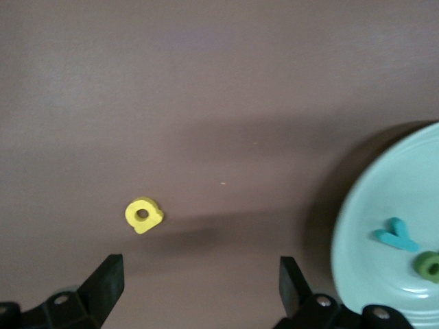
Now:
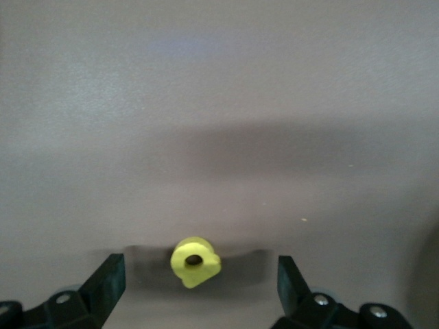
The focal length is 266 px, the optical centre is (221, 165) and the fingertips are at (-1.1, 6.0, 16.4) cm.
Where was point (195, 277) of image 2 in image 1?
[144, 225]
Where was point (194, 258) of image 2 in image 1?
[143, 212]
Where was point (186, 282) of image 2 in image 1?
[137, 229]
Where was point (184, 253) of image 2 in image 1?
[135, 208]
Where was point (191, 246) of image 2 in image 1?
[139, 202]
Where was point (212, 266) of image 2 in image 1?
[156, 218]
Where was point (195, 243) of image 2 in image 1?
[142, 200]
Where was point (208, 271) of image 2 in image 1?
[153, 221]
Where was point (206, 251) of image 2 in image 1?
[150, 206]
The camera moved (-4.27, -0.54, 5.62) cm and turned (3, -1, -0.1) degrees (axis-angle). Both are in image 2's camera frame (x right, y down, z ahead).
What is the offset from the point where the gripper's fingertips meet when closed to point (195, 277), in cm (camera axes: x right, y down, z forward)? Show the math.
Same point in image 1: (144, 225)
Lens distortion: small
Without the rotation = (144, 225) rotated by (-3, 1, 0.1) degrees = (148, 239)
Parallax in x = 148 - 195 = -47 px
Pixels from centre = 148 - 221 = -73 px
Depth = (focal length × move right - pixels from centre × move ahead) / parallax = (266 × (-4.27) - (-73) × 5.62) / (-47) = (-1135.82 - (-410.26)) / (-47) = -725.56 / (-47) = 15.4 cm
Right of the camera = (x - centre x) × depth / focal length = (195 - 221) × 15.4 / 266 = -1.5 cm
Down from the camera = (y - centre y) × depth / focal length = (277 - 165) × 15.4 / 266 = 6.5 cm
From the fingertips = (right, down, depth) - fingertips = (-1.5, 6.5, 15.4) - (-1.1, 6.0, 16.4) = (-0.4, 0.5, -1.0) cm
Between the fingers? yes
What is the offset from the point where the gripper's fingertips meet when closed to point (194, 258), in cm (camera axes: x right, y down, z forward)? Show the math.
Same point in image 1: (143, 212)
Lens distortion: small
Without the rotation = (143, 212) rotated by (-3, 1, 0.1) degrees = (147, 226)
Parallax in x = 147 - 194 = -47 px
Pixels from centre = 147 - 221 = -74 px
Depth = (focal length × move right - pixels from centre × move ahead) / parallax = (266 × (-4.27) - (-74) × 5.62) / (-47) = (-1135.82 - (-415.88)) / (-47) = -719.94 / (-47) = 15.3 cm
Right of the camera = (x - centre x) × depth / focal length = (194 - 221) × 15.3 / 266 = -1.6 cm
Down from the camera = (y - centre y) × depth / focal length = (258 - 165) × 15.3 / 266 = 5.3 cm
From the fingertips = (right, down, depth) - fingertips = (-1.6, 5.3, 15.3) - (-1.1, 6.0, 16.4) = (-0.5, -0.7, -1.1) cm
Between the fingers? yes
